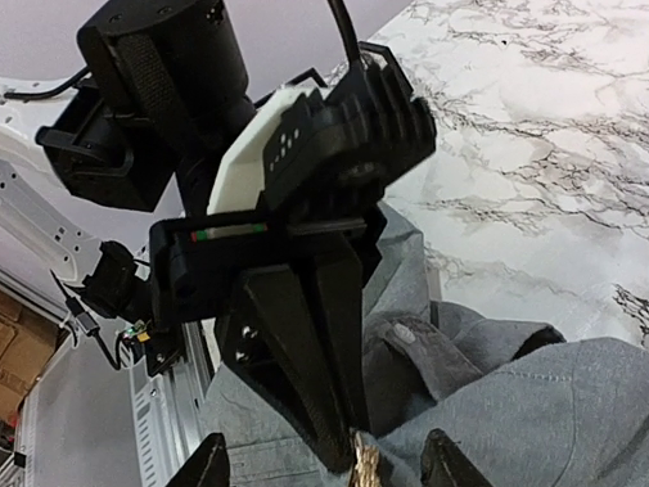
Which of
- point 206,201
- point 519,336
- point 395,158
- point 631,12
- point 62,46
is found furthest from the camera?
point 62,46

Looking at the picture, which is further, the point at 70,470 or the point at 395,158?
the point at 70,470

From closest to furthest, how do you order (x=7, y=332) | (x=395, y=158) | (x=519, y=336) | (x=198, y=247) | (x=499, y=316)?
(x=395, y=158) < (x=198, y=247) < (x=519, y=336) < (x=499, y=316) < (x=7, y=332)

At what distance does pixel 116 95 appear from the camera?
0.186 meters

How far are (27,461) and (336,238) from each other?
33.02 inches

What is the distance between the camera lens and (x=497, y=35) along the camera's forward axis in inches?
18.61

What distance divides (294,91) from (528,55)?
1.403 feet

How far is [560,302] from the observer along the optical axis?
273 mm

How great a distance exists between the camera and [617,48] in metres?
0.348

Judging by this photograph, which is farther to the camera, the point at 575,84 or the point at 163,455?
the point at 163,455

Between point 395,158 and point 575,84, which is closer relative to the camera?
point 395,158

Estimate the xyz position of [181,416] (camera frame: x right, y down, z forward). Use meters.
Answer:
(-0.161, 0.198, 0.456)

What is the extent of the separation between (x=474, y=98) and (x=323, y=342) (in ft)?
1.243

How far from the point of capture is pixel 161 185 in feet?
0.792

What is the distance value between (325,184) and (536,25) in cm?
47.9

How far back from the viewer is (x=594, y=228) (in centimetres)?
28.4

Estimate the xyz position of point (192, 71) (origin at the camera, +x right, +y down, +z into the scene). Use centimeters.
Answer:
(-5.5, -7.1, 16.7)

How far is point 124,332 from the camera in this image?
1.713ft

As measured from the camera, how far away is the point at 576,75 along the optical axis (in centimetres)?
36.6

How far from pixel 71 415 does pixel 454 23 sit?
0.850m

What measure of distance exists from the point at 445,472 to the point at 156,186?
0.217 meters

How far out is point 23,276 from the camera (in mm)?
689

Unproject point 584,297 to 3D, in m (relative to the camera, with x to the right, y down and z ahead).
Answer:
(0.178, 0.038, 0.264)
